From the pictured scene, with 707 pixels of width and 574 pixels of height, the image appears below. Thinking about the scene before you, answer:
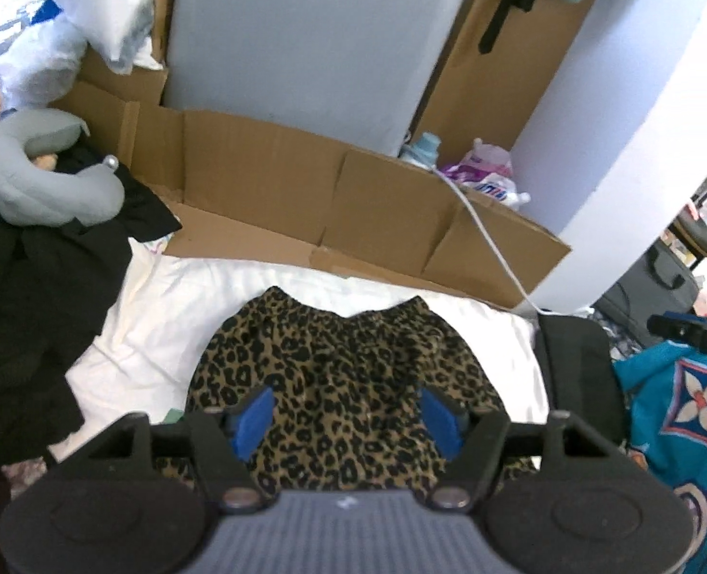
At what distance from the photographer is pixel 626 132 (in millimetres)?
442

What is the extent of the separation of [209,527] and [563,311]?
75.3 centimetres

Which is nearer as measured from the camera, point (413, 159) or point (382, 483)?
point (382, 483)

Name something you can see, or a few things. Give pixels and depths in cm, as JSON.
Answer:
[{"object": "white bedding", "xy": [134, 350], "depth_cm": 44.1}, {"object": "leopard-print garment", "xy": [345, 379], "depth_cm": 48.8}]

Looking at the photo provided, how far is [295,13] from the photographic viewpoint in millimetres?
424

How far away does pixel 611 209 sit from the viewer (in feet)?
1.527

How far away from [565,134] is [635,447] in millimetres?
688

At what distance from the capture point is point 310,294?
1.984 ft

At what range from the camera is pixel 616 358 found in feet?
2.498

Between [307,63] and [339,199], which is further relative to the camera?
[339,199]

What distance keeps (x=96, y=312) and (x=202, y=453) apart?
0.486 metres

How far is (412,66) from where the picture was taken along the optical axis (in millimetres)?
467

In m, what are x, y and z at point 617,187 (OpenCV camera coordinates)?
(0.431, -0.172, 0.454)

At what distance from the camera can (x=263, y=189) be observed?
637mm

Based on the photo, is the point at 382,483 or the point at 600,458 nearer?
the point at 600,458

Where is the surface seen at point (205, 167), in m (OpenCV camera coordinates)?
(-0.283, -0.235, 0.625)

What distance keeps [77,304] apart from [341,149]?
46.8cm

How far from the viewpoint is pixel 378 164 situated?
552mm
